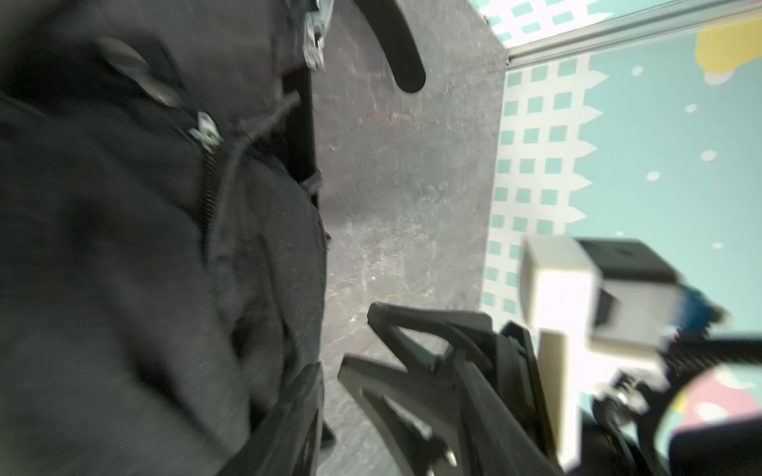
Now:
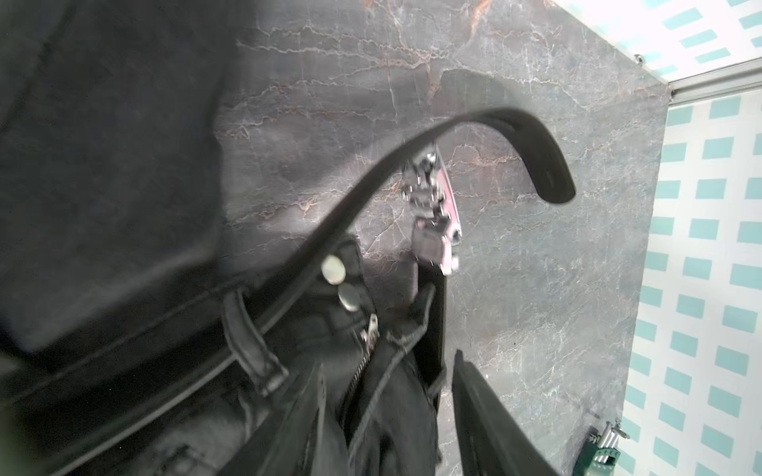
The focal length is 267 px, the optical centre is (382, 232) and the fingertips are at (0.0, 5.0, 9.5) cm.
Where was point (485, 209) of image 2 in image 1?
[363, 121]
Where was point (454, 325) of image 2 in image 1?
[339, 229]
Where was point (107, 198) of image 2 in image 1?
out of view
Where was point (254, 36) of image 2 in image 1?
out of view
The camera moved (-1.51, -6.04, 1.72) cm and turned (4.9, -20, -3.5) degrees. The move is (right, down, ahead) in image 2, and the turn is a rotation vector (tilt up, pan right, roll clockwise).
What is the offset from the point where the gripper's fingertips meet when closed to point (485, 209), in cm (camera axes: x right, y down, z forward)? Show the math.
Same point in image 1: (363, 121)
Lens distortion: small, but non-square pixels can throw off triangulation
Depth by eye ≈ 24.8 cm
Right of the camera ≈ 9.5 cm
Down from the camera ≈ -2.0 cm
Offset = (right, down, depth) - fingertips = (9.5, -2.0, 24.8) - (0.0, 5.0, 9.5) = (9.5, -7.0, 15.3) cm
Between the fingers? no
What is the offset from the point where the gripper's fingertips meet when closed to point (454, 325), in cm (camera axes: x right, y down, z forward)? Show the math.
Same point in image 1: (339, 229)
Lens distortion: small, but non-square pixels can throw off triangulation
Depth by eye ≈ 24.6 cm
Right of the camera ≈ 6.6 cm
Down from the camera ≈ 8.0 cm
Offset = (right, down, depth) - fingertips = (6.6, 8.0, 24.6) - (0.0, 5.0, 9.5) = (6.6, 3.0, 15.1) cm
Between the fingers? no
